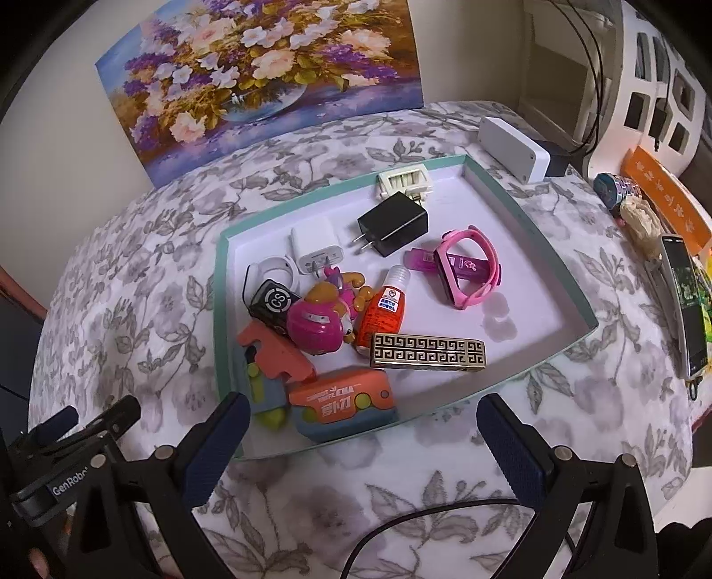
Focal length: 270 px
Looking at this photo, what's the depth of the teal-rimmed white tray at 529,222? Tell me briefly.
204 millimeters.
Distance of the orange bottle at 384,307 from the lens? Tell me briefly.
Close to 194 millimeters.
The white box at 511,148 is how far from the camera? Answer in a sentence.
The camera is 254 millimeters from the white box at 511,148.
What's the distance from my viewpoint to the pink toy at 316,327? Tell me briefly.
152 millimeters from the camera.
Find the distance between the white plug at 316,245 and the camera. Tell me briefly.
About 225 millimeters.
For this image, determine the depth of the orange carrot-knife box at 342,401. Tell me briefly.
Somewhere near 170 millimeters.
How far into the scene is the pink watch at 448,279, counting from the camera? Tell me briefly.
193 millimeters from the camera.
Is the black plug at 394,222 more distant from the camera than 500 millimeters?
Nope.
